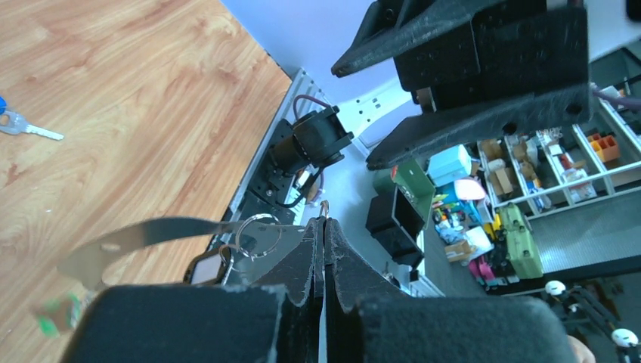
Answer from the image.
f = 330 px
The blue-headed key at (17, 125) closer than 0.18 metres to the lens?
No
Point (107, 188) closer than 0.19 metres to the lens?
No
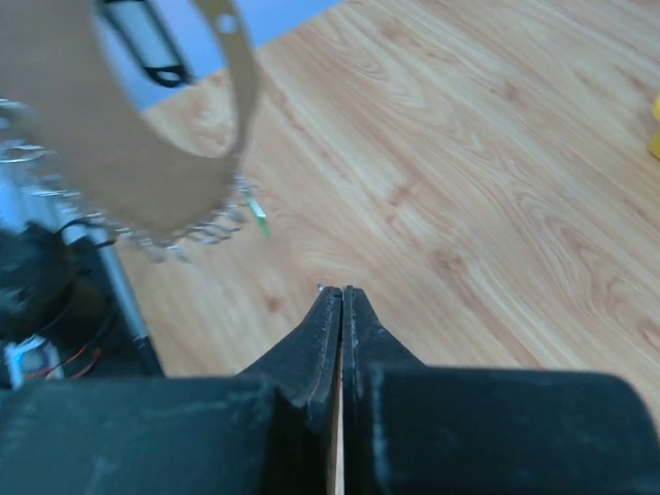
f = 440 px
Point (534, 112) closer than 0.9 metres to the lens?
Yes
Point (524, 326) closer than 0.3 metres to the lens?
No
